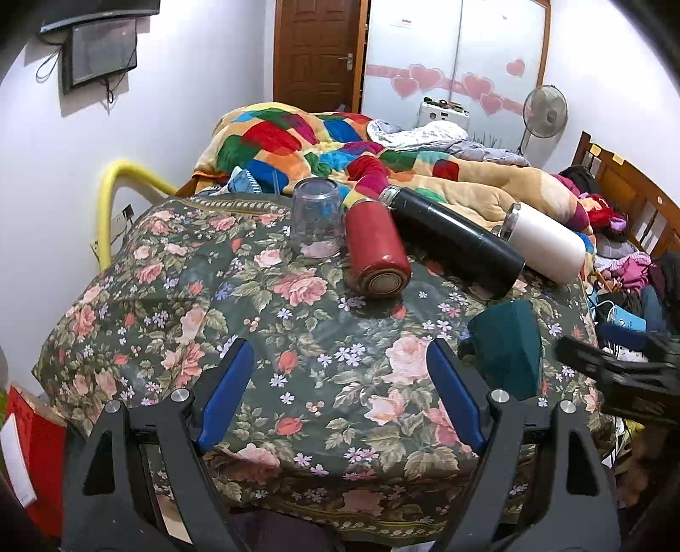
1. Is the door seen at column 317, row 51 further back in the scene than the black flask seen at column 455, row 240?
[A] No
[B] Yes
B
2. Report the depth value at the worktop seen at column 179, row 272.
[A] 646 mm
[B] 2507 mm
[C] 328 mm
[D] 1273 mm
C
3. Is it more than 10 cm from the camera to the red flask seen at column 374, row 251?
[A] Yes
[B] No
A
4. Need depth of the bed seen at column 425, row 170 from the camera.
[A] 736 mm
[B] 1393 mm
A
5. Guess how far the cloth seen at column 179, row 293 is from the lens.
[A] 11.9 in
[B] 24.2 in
A
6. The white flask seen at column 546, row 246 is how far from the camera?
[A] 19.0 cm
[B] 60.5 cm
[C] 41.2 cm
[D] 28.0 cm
D
